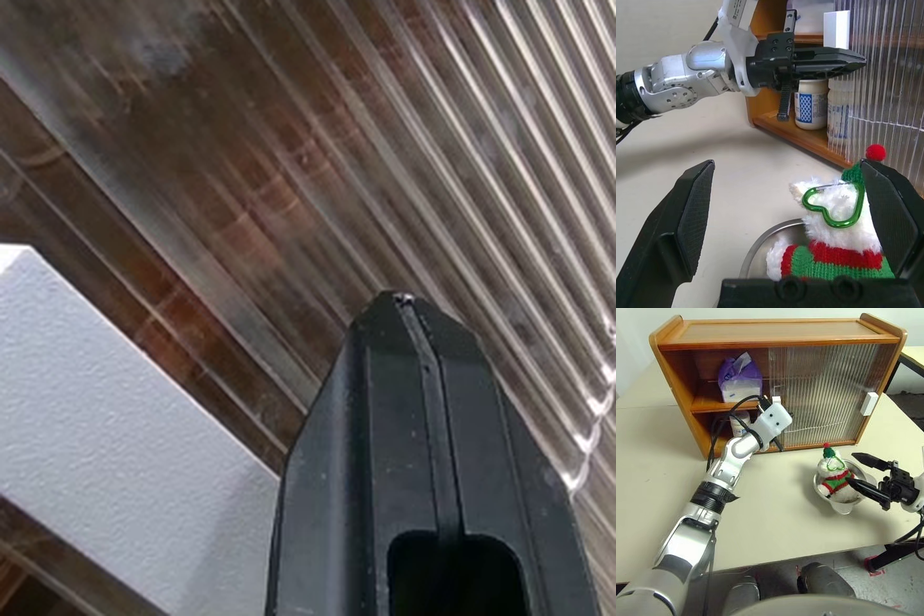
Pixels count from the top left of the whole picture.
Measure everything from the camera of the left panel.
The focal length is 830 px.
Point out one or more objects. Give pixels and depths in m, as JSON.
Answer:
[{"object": "white handle", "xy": [72, 425], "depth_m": 0.078}, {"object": "ribbed door", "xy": [513, 66], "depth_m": 0.138}]

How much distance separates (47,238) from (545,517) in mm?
59

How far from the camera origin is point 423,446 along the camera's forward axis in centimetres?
7.7

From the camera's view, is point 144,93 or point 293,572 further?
point 144,93

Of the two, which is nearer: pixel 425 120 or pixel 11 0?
pixel 11 0

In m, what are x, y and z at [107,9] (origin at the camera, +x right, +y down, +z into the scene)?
(-0.023, -0.034, 0.094)

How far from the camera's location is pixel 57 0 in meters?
0.091

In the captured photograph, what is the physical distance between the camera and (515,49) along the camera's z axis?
13.7cm

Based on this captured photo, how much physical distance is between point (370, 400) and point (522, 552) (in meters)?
0.020

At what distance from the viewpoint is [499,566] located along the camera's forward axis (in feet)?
0.229

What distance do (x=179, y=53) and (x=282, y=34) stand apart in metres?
0.016

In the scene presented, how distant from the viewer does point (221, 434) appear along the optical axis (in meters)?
0.087

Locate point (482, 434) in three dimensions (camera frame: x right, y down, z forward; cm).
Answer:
(1.7, 1.2, 8.0)

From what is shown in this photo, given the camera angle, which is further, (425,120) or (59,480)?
(425,120)

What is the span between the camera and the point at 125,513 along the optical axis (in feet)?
0.267

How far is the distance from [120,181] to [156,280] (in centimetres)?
1.2

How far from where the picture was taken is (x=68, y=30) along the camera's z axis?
92mm

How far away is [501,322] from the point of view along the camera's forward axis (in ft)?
0.444
